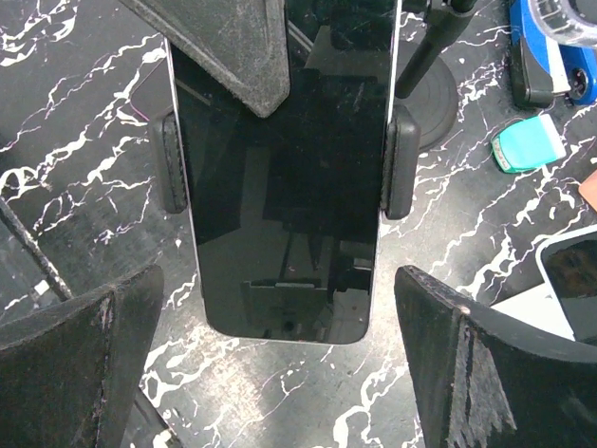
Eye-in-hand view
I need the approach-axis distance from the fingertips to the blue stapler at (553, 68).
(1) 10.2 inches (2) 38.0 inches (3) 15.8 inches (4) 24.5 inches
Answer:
(1) 10.2 inches
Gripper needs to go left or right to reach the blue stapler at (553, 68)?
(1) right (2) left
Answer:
(1) right
